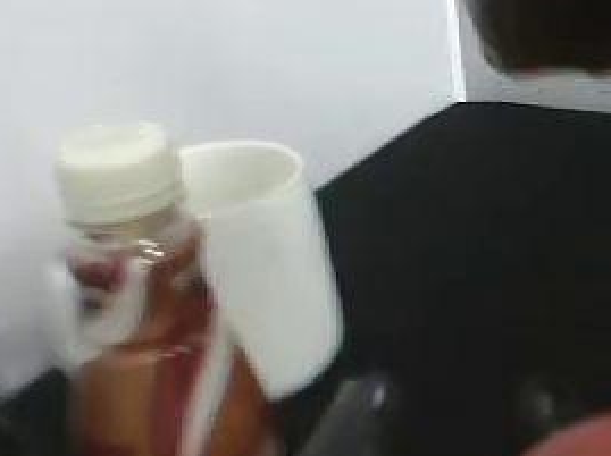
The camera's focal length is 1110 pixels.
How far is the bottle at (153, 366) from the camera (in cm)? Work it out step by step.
Real span ≈ 4.5 cm
Endpoints: (75, 381), (240, 350)
Apparent span = √((240 − 75)² + (381 − 350)²) = 168 px
Depth = focal length × real span ÷ apparent span = 1110 × 4.5 ÷ 168 = 29.7 cm
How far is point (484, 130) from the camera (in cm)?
73.1
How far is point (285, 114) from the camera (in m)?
0.637
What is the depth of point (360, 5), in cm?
69.6
